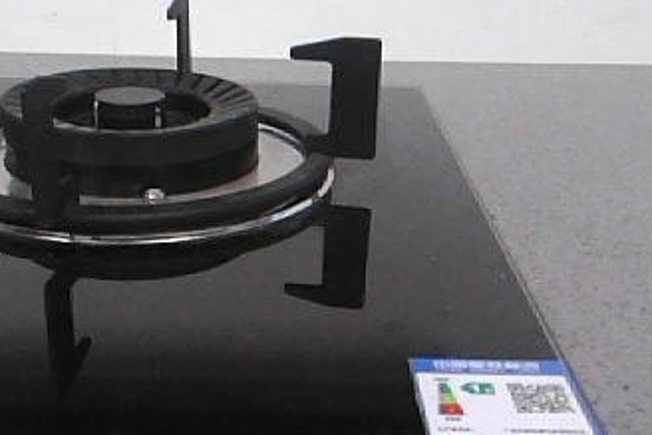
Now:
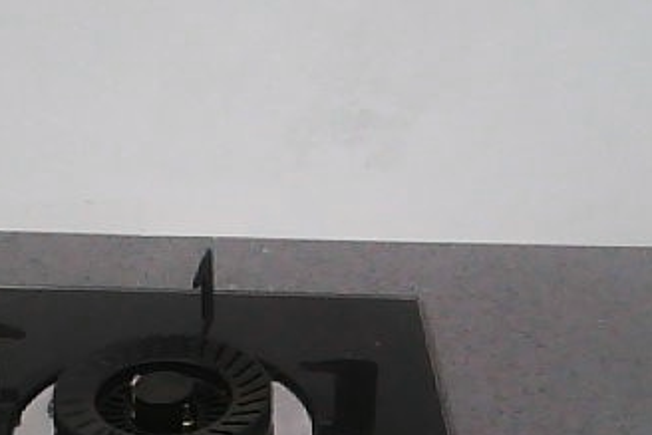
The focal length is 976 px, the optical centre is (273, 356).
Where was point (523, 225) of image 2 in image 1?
[533, 43]
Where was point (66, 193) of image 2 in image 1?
[32, 5]
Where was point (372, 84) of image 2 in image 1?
out of view
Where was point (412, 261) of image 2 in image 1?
[412, 72]
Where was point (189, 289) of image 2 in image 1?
hidden
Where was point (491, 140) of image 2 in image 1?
out of view
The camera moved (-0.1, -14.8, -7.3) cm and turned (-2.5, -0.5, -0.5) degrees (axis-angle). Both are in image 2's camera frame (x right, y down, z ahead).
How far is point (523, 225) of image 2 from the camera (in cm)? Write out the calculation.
Same point in image 1: (533, 43)
Lens distortion: small
Without the rotation = (533, 43) rotated by (2.5, 0.5, 0.5) degrees = (549, -3)
Disparity in y = -3 - 225 = -228 px
Pixels from centre = -3 - 356 = -359 px
Depth = (focal length * move down - pixels from centre * move ahead) / disparity = (976 * (-14.8) - (-359) * (-7.3)) / (-228) = (-14444.8 - 2620.7) / (-228) = -17065.5 / (-228) = 74.8 cm
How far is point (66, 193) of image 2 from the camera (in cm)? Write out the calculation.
Same point in image 1: (32, 5)
Lens distortion: small
Without the rotation = (32, 5) rotated by (2.5, 0.5, 0.5) degrees = (40, -45)
Disparity in y = -45 - 193 = -238 px
Pixels from centre = -45 - 356 = -401 px
Depth = (focal length * move down - pixels from centre * move ahead) / disparity = (976 * (-14.8) - (-401) * (-7.3)) / (-238) = (-14444.8 - 2927.3) / (-238) = -17372.1 / (-238) = 73.0 cm
